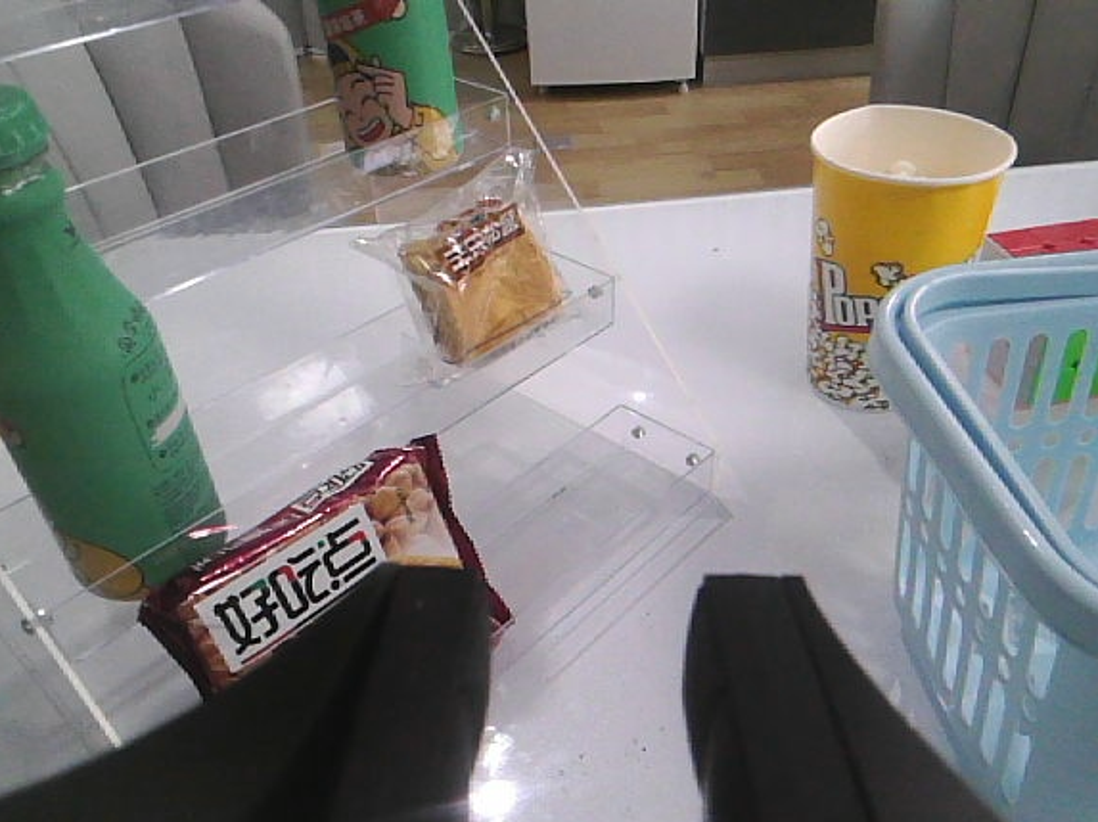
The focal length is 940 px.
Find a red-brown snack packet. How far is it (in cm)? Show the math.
Location: (221, 617)
Endpoints: (153, 635), (449, 503)
Apparent size = √((449 - 153)² + (635 - 503)²) = 324 px
Physical size ≈ 13.7 cm
Depth = focal length · physical size / apparent size = 940 · 13.7 / 324 = 39.7 cm
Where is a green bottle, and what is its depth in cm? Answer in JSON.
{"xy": [81, 393], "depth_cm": 34.3}
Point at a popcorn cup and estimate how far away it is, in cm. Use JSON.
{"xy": [915, 190], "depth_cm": 54.0}
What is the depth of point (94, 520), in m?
0.374
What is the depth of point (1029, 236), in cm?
65.7
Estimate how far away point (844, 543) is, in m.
0.558
